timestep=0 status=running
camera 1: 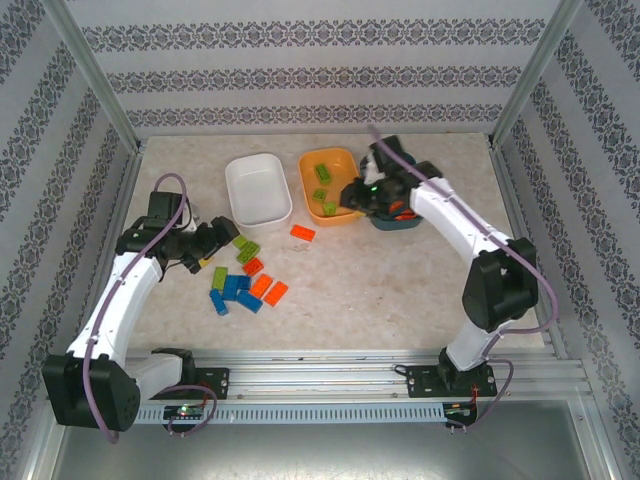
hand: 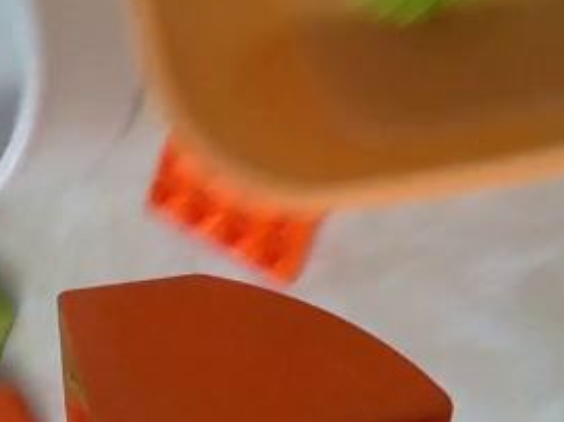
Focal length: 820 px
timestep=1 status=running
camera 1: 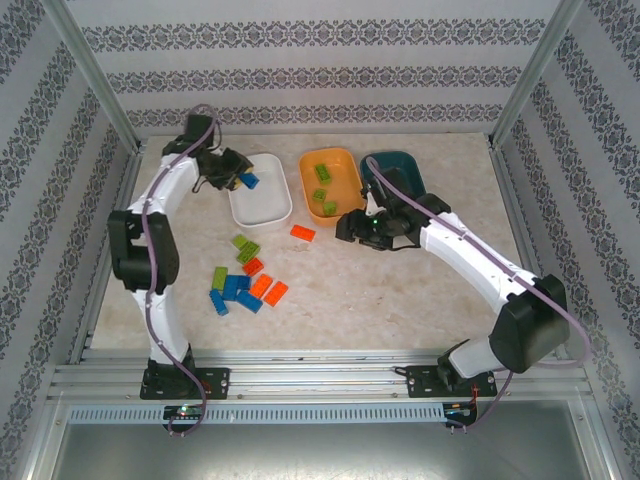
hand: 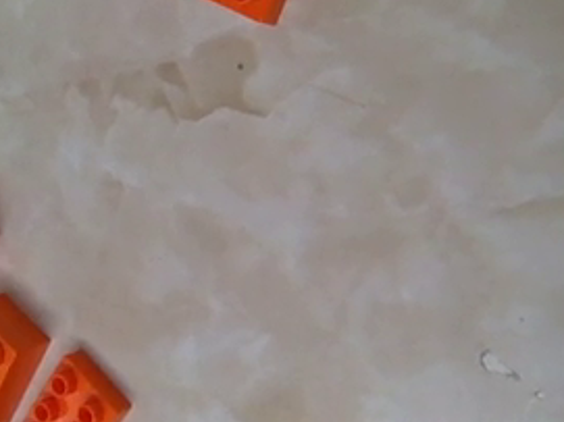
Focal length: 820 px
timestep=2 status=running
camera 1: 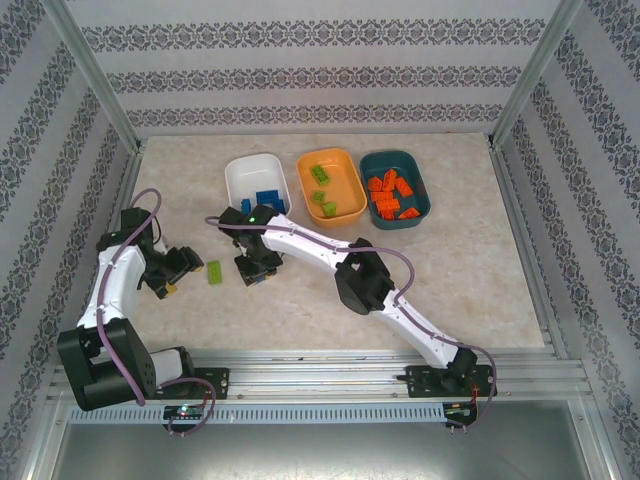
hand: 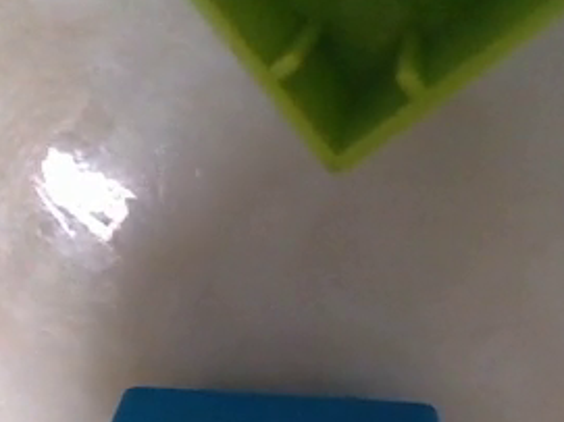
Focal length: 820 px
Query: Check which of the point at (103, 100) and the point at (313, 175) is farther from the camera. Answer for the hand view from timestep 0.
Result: point at (103, 100)
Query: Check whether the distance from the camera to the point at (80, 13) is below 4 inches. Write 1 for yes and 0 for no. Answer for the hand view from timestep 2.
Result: 1
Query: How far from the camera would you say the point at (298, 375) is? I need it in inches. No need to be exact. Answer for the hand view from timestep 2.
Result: 3
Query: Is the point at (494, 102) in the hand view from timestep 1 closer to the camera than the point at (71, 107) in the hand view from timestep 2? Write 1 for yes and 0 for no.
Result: 0
